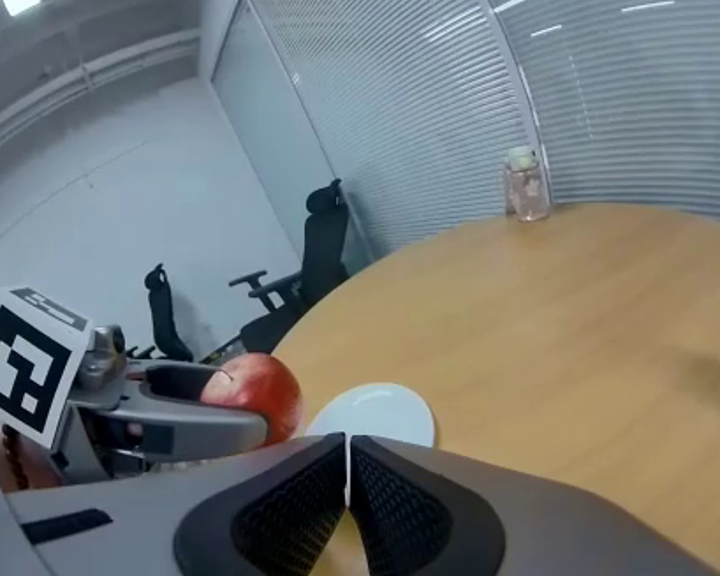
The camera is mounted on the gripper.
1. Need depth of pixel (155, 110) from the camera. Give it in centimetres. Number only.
162.4
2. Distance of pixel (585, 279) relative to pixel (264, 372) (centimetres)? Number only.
43.5
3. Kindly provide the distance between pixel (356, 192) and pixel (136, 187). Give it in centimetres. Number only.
177.2
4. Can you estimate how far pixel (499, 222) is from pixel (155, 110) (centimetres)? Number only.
258.9
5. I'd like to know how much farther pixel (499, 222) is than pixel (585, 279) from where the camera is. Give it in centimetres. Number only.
33.1
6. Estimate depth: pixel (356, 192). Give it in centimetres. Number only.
139.2
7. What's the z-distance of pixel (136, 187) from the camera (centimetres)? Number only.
165.1
